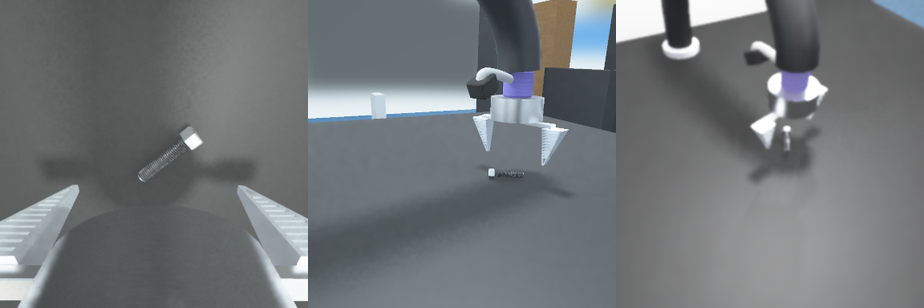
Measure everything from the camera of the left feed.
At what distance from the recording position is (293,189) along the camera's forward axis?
16.9 cm

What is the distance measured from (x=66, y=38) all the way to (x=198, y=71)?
0.299ft

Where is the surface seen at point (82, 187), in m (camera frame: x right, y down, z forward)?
(-0.066, 0.031, 0.178)

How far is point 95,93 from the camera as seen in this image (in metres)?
0.141

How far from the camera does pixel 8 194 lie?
0.185 metres

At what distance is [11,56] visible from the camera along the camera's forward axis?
0.133 meters

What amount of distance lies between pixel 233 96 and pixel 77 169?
14.2 centimetres

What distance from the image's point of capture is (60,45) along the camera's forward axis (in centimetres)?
12.9

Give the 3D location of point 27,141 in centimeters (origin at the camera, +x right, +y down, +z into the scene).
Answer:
(-10.5, -1.0, 16.0)

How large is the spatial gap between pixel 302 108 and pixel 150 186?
13.6 cm

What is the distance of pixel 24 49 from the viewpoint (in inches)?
5.15

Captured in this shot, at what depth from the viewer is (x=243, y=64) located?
12.8cm

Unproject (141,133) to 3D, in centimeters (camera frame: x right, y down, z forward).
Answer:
(-1.0, -1.7, 15.3)

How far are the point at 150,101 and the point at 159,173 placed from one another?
0.206ft

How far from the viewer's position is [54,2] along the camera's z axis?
119 millimetres

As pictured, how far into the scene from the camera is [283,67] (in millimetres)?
128
